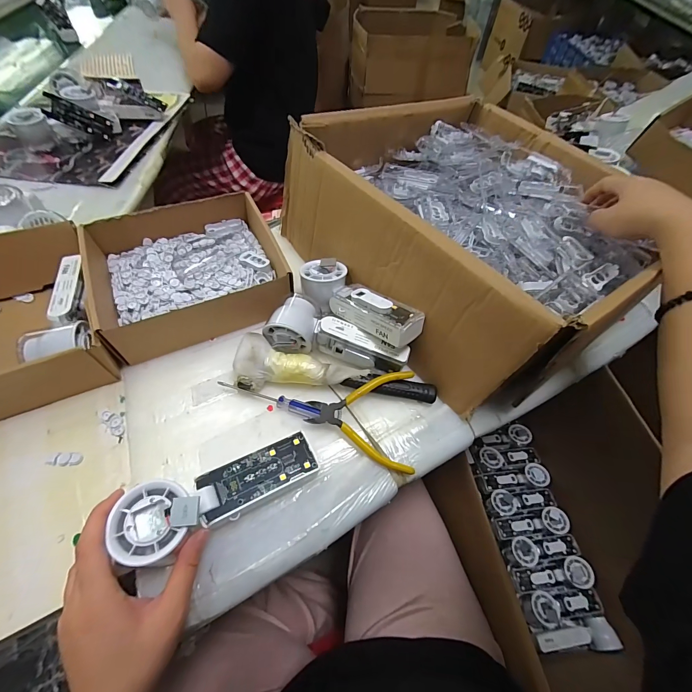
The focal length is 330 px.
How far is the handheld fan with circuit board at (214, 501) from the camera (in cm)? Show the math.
Opposite edges: (104, 539), (318, 469)
True size parallel to the image plane ≈ 19.1 cm
Size in pixels = √((318 - 104)² + (539 - 469)²) = 225 px
Distance = focal length × true size / size in pixels = 330 × 19.1 / 225 = 28.0 cm
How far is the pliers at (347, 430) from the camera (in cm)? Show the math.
Opposite edges: (305, 420), (415, 472)
True size parallel to the image plane ≈ 13.0 cm
Size in pixels = √((415 - 305)² + (472 - 420)²) = 122 px
Distance = focal length × true size / size in pixels = 330 × 13.0 / 122 = 35.2 cm
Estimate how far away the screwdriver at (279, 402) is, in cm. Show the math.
Opposite edges: (218, 381), (314, 418)
True size parallel to the image plane ≈ 11.2 cm
Size in pixels = √((314 - 218)² + (418 - 381)²) = 103 px
Distance = focal length × true size / size in pixels = 330 × 11.2 / 103 = 35.9 cm
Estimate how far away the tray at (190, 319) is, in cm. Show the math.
Opposite edges: (85, 306), (277, 242)
True size parallel to the image plane ≈ 26.0 cm
Size in pixels = √((277 - 85)² + (306 - 242)²) = 202 px
Distance = focal length × true size / size in pixels = 330 × 26.0 / 202 = 42.5 cm
